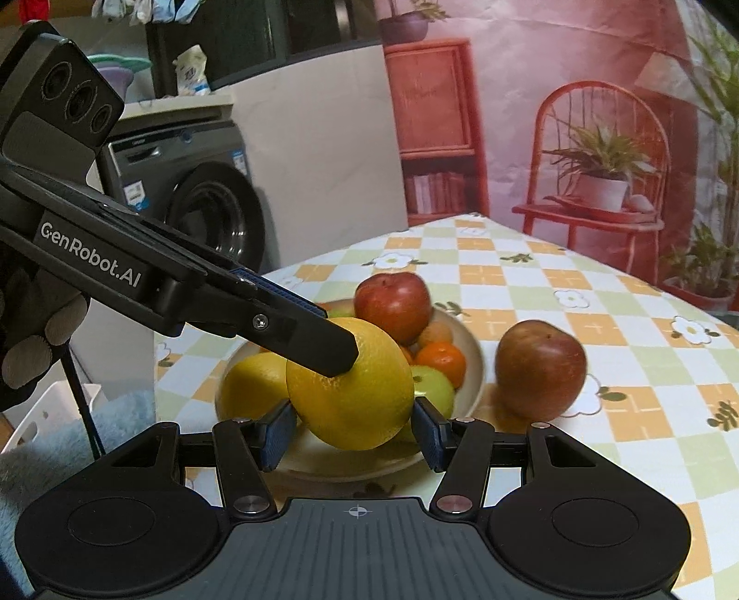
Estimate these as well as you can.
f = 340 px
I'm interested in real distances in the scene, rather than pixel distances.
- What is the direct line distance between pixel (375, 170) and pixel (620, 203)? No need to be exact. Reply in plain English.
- The distance from pixel (375, 170) to pixel (620, 203) is 78 cm.
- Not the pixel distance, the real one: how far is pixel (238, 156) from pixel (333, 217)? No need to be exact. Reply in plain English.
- The actual distance between pixel (238, 156) and pixel (333, 217) is close to 43 cm.
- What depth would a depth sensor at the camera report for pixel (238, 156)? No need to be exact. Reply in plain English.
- By my estimate, pixel (238, 156) is 113 cm from the camera.
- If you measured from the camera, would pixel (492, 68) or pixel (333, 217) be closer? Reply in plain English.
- Of pixel (492, 68) and pixel (333, 217), the lower depth value goes to pixel (492, 68).
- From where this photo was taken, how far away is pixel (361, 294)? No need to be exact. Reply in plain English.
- Along the camera's viewing axis, pixel (361, 294) is 27 cm out.
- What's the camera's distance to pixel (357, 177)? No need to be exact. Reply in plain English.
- From where the picture was taken, pixel (357, 177) is about 112 cm away.
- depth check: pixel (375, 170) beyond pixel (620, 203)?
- Yep
